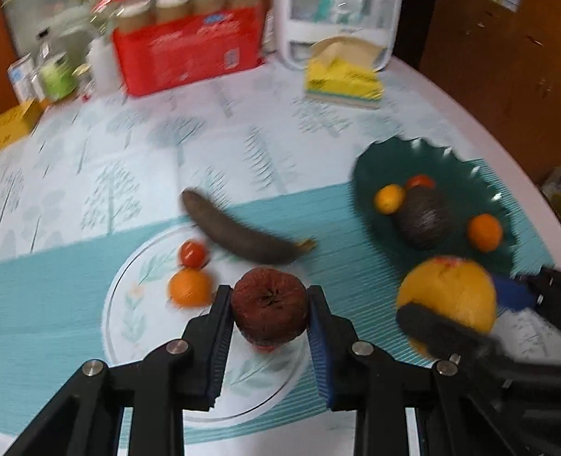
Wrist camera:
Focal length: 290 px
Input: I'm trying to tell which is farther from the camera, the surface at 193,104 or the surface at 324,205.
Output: the surface at 193,104
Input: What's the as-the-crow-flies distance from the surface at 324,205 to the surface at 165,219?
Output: 182 mm
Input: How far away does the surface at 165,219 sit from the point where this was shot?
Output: 301 mm
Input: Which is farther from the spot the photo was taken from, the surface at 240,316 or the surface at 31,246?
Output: the surface at 31,246
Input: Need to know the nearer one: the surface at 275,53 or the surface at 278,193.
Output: the surface at 278,193
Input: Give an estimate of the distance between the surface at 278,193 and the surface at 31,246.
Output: 336 mm
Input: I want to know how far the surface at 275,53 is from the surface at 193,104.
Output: 292 mm
